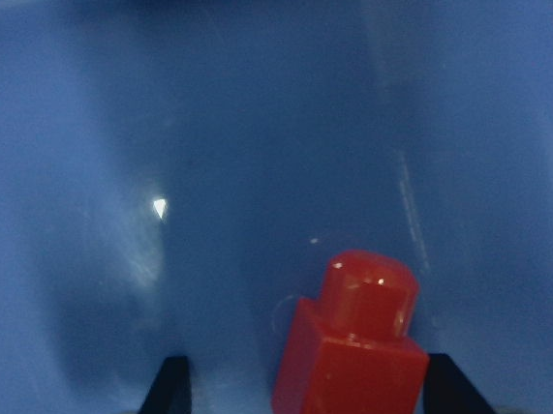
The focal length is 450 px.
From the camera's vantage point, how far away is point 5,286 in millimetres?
148

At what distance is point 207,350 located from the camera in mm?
161

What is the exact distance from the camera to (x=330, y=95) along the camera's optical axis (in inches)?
5.86

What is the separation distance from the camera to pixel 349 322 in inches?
5.16

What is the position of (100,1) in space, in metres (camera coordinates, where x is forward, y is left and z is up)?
(0.131, 0.051, 0.060)

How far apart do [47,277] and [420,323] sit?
0.131 meters

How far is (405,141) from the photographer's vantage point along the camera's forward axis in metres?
0.153

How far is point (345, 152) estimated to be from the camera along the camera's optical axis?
0.502 feet

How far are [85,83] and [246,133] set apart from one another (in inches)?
2.04

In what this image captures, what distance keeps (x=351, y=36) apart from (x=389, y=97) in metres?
0.023

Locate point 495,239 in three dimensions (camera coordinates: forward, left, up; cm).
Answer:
(16.3, -7.9, -1.2)

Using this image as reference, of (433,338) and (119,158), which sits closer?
(119,158)

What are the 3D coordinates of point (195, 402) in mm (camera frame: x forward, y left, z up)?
(162, 29, -70)

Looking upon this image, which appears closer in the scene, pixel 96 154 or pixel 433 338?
pixel 96 154

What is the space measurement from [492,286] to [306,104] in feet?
0.314

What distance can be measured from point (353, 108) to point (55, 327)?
0.125 metres

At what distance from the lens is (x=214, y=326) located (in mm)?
160

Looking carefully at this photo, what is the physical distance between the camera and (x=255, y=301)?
15.9 centimetres

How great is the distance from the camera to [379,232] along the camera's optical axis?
0.159 meters

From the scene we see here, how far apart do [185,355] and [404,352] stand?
0.075 meters

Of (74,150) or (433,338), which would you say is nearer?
(74,150)
